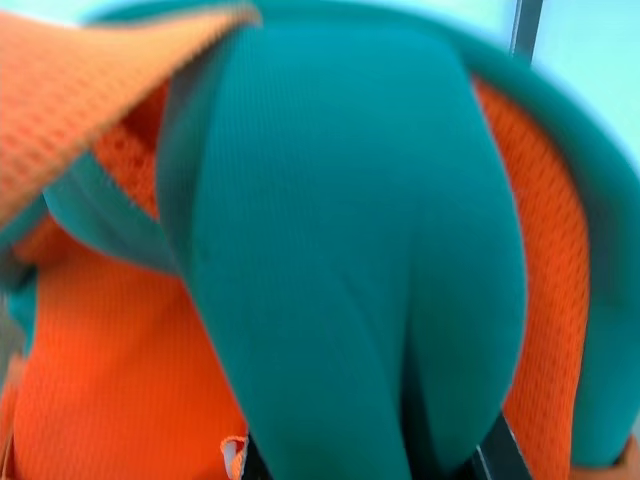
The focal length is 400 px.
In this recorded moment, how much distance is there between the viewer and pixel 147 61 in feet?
0.227

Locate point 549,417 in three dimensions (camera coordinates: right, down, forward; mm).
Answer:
(48, 36, 79)

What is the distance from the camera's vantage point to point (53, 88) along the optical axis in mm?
63

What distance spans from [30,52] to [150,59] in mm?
19

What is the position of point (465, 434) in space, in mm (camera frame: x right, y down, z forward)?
(23, 30, 60)

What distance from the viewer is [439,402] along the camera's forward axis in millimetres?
61

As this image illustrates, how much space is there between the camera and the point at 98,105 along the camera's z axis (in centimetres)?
6.4

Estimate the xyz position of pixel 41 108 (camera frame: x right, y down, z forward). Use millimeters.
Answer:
(-43, -20, 61)

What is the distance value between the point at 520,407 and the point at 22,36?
0.118 m

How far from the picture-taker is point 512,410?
0.260ft

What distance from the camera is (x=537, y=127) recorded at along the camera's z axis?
0.263 feet

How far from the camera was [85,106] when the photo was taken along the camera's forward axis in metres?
0.063

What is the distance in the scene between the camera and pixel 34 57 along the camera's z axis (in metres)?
0.065

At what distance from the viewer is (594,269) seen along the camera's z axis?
0.081 meters
